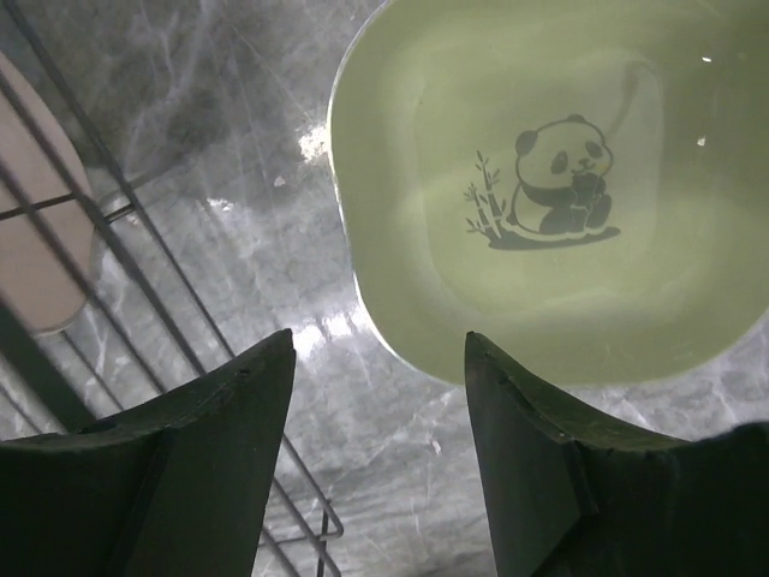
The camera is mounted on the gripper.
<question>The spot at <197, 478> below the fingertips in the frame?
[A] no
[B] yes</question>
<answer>B</answer>
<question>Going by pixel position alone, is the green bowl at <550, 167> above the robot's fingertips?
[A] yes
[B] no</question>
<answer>A</answer>
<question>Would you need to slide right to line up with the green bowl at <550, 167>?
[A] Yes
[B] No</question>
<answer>A</answer>
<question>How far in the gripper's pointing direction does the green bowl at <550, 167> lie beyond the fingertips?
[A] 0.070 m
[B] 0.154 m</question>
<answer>A</answer>
